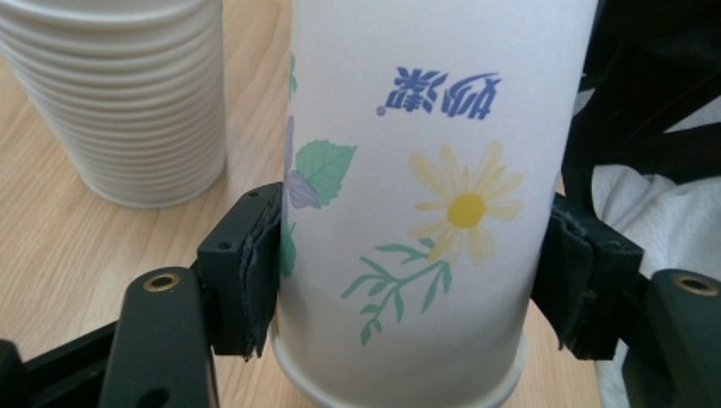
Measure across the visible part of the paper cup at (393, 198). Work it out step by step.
True size ~ 5.3 cm
Endpoints: (285, 192), (550, 209)
Size in pixels = sqrt((550 - 285)**2 + (209 - 192)**2) = 266 px
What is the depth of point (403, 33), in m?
0.055
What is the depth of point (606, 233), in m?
0.073
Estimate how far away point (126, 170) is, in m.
0.156
